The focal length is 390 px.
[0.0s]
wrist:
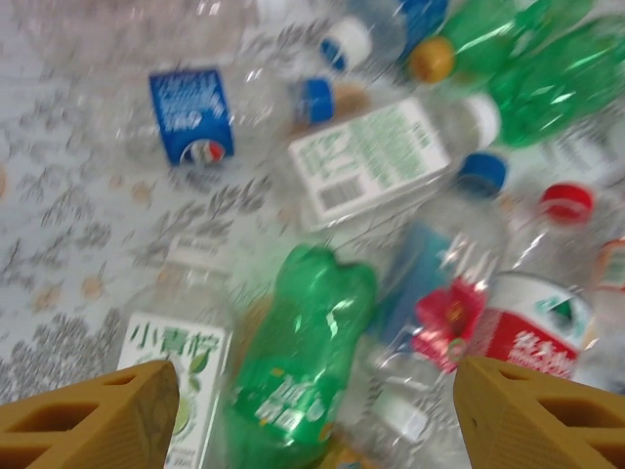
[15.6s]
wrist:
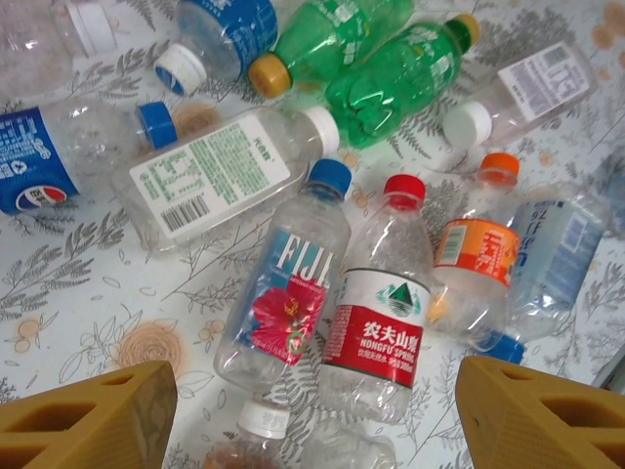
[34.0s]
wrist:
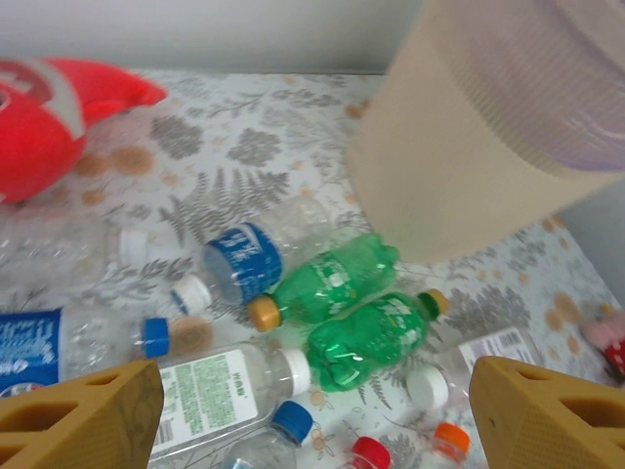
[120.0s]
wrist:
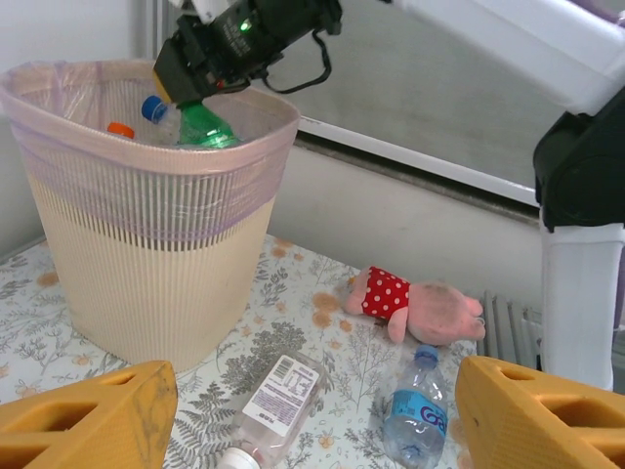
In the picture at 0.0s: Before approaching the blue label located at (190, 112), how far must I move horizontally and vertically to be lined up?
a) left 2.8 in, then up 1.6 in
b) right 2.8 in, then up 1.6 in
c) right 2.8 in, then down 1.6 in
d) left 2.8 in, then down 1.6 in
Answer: a)
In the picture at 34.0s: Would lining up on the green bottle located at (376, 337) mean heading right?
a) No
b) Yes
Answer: b)
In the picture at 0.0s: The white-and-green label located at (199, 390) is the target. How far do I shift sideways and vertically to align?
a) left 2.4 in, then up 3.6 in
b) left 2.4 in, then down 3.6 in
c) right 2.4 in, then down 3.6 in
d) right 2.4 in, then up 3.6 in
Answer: b)
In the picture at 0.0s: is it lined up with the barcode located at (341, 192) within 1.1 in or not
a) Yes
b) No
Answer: a)
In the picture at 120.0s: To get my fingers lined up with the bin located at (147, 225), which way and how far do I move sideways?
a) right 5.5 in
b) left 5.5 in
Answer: b)
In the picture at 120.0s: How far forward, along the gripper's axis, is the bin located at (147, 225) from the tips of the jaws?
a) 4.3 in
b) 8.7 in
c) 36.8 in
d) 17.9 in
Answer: b)
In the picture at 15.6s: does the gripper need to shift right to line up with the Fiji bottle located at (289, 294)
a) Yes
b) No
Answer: b)
